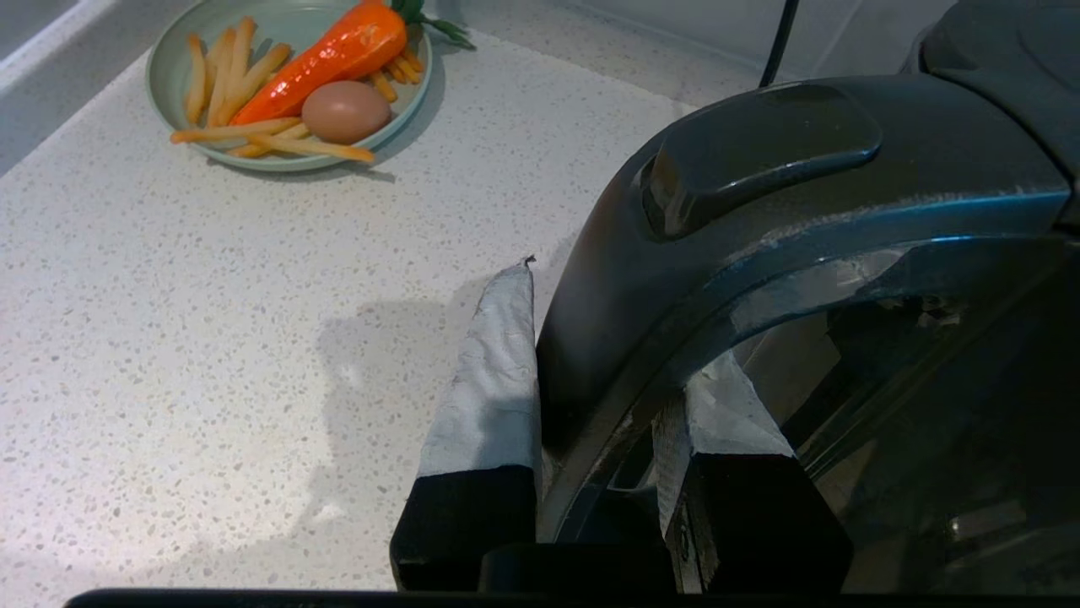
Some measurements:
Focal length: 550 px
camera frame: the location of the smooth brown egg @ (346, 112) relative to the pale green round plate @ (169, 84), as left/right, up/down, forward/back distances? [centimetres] 14.0cm right, 3.1cm down and 2.4cm back
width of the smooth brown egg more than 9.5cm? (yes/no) no
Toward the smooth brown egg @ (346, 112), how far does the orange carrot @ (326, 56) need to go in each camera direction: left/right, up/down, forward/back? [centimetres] 2.1cm right, 4.8cm down and 1.8cm back
